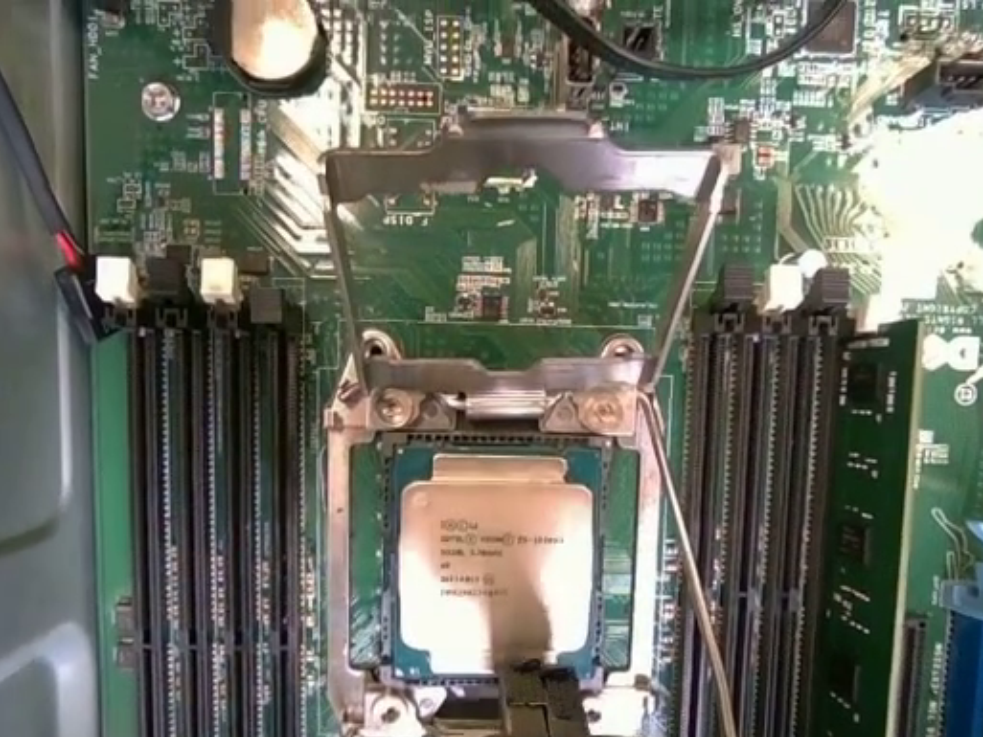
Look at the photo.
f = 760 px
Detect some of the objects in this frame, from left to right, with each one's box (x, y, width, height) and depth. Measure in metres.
1. cylindrical capacitor: [217, 0, 111, 96], 0.156 m
2. black cable: [525, 0, 324, 82], 0.145 m

